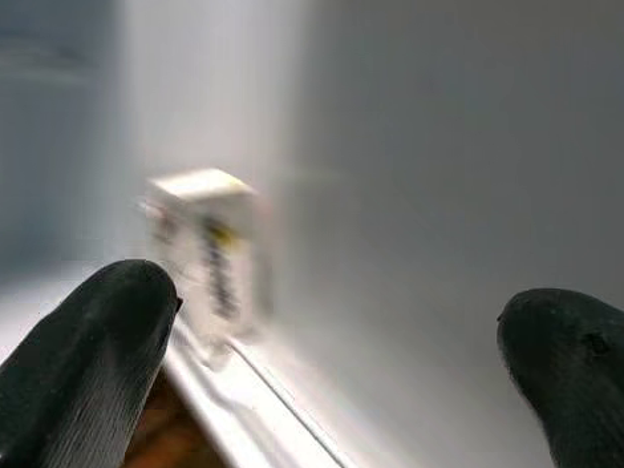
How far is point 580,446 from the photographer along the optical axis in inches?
2.96

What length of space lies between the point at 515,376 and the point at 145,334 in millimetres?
66

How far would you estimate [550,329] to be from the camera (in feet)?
0.281

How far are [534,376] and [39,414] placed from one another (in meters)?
0.075

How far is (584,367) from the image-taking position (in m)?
0.077

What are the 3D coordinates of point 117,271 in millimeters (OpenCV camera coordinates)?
(-33, 6, 89)

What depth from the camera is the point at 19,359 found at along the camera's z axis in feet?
0.216

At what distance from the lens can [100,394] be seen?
0.219ft

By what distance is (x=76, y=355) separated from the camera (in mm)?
65

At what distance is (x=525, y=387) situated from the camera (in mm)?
94

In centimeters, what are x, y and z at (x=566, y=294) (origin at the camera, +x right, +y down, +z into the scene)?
(4.2, 1.0, 9.0)

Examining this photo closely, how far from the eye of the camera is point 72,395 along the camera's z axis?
0.199ft

